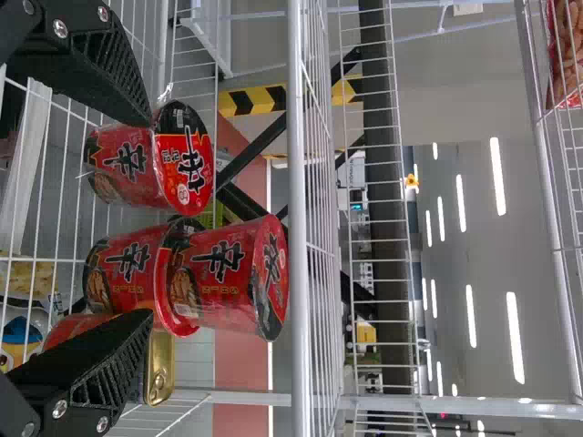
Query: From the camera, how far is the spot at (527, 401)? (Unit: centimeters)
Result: Roughly 41.8 centimeters.
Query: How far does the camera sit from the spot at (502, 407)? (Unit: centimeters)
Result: Roughly 41.7 centimeters.
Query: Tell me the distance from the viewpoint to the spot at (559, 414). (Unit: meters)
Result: Roughly 0.407 meters.
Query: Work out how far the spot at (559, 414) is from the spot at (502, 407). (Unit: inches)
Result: Roughly 2.4 inches.
